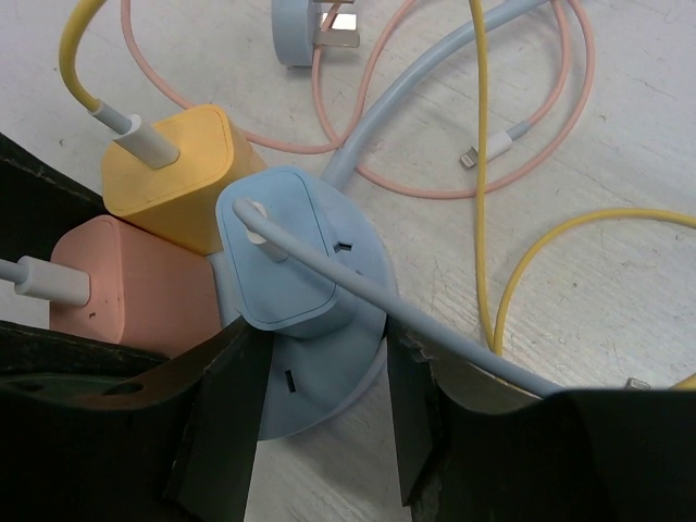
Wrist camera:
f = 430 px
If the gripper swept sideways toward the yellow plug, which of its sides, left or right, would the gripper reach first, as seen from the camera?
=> Right.
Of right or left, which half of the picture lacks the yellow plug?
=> Right.
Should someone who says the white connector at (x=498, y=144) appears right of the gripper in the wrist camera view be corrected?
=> No.
